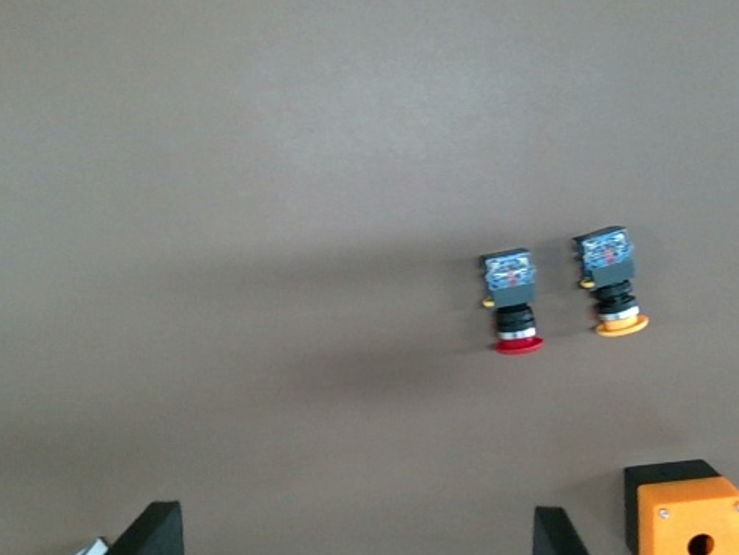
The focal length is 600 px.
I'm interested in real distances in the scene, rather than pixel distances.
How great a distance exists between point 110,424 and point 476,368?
310mm

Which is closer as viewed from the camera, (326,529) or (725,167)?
(725,167)

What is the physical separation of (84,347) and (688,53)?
1.721 ft

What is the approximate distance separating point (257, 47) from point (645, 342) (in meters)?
0.381

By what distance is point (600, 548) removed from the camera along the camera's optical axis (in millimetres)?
509

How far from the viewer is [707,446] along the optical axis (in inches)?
19.28

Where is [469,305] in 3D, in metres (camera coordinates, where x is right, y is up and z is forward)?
(0.080, -0.023, 0.477)

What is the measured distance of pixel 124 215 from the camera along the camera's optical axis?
1.564ft

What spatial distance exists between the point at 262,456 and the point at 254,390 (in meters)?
0.060

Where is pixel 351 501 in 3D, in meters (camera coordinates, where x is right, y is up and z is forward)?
(-0.015, -0.194, 0.510)

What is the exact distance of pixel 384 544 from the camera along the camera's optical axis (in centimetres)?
51.6

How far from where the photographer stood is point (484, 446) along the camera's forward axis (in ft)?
1.631

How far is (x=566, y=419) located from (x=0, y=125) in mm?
502

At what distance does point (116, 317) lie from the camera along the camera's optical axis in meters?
0.491

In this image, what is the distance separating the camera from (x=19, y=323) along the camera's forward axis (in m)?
0.495

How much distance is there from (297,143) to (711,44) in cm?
31.9

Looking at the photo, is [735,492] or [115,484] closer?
[735,492]

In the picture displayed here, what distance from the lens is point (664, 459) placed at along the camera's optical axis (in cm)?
49.4

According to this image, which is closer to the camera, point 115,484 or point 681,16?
point 681,16

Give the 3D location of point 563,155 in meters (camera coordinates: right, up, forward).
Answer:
(0.149, 0.094, 0.455)

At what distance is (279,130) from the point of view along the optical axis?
1.513 ft
